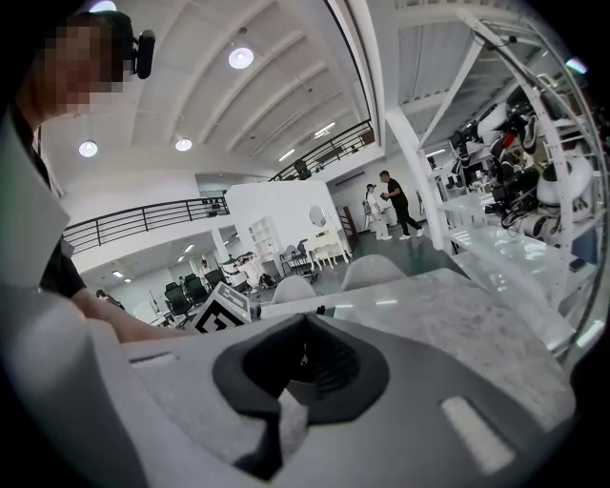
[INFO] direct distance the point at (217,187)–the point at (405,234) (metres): 7.53
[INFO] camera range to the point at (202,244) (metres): 5.83
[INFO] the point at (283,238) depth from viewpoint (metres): 4.49
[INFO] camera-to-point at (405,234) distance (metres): 3.30
